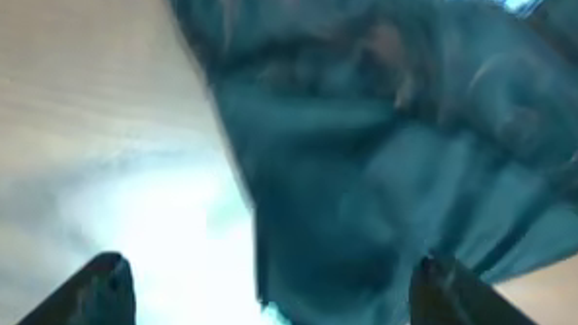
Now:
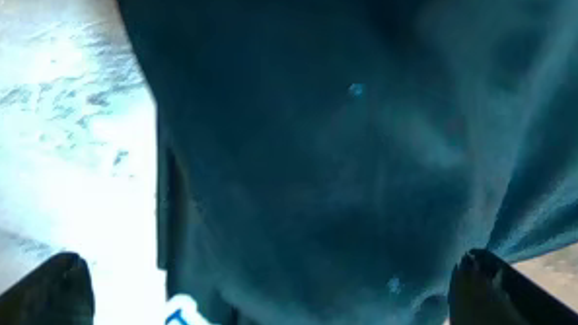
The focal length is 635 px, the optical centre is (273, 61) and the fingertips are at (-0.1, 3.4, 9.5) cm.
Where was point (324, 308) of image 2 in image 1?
[329, 309]
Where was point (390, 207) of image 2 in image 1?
[361, 260]
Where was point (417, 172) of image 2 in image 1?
[372, 244]
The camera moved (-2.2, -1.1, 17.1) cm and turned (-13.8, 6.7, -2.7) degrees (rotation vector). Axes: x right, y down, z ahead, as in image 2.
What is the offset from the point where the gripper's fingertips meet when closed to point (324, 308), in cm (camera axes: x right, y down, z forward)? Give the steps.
In image 1: (329, 309)
Lens distortion: small
With the camera's turn undone = (329, 309) rotated by (13.8, -6.7, 2.7) degrees = (246, 145)
Shift in y = 145 - 308 = -163 px
Pixels from centre = 145 - 61 = 84 px
Depth = (focal length * move down - pixels from centre * move ahead) / shift = (635 * (-1.1) - 84 * 17.1) / (-163) = (-698.5 - 1436.4) / (-163) = -2134.9 / (-163) = 13.1 cm
Right of the camera = (x - centre x) * depth / focal length = (324 - 273) * 13.1 / 635 = 1.1 cm
Down from the camera = (y - centre y) * depth / focal length = (308 - 61) * 13.1 / 635 = 5.1 cm
From the fingertips = (right, down, depth) - fingertips = (1.1, 5.1, 13.1) - (-0.1, 3.4, 9.5) = (1.2, 1.7, 3.6) cm
Between the fingers? no
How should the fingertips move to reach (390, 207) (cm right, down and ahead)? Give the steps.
In image 1: (361, 260)
Lens distortion: small
With the camera's turn undone = (361, 260) rotated by (13.8, -6.7, 2.7) degrees = (278, 102)
Shift in x = 278 - 390 = -112 px
Pixels from centre = 278 - 273 = 5 px
Depth = (focal length * move right - pixels from centre * move ahead) / shift = (635 * (-2.2) - 5 * 17.1) / (-112) = (-1397 - 85.5) / (-112) = -1482.5 / (-112) = 13.2 cm
Right of the camera = (x - centre x) * depth / focal length = (390 - 273) * 13.2 / 635 = 2.4 cm
Down from the camera = (y - centre y) * depth / focal length = (207 - 61) * 13.2 / 635 = 3.0 cm
From the fingertips = (right, down, depth) - fingertips = (2.4, 3.0, 13.2) - (-0.1, 3.4, 9.5) = (2.5, -0.4, 3.7) cm
Between the fingers? no
